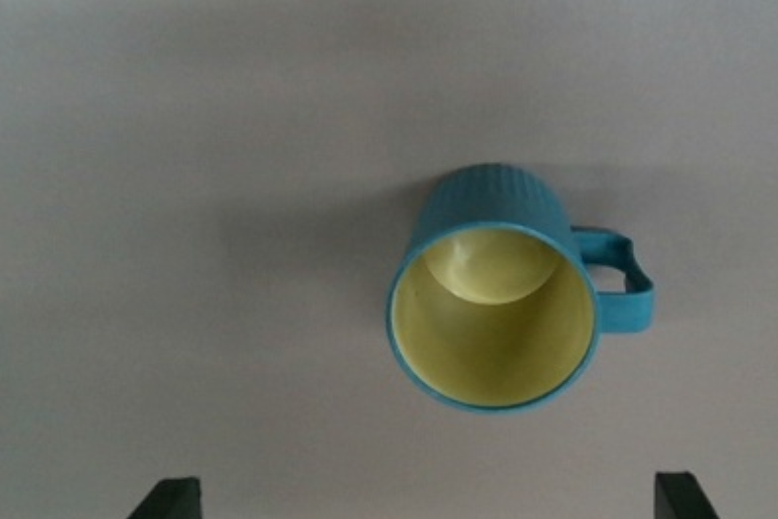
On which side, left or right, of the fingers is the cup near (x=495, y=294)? right
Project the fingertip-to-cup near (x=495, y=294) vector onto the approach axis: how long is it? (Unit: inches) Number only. 9.0
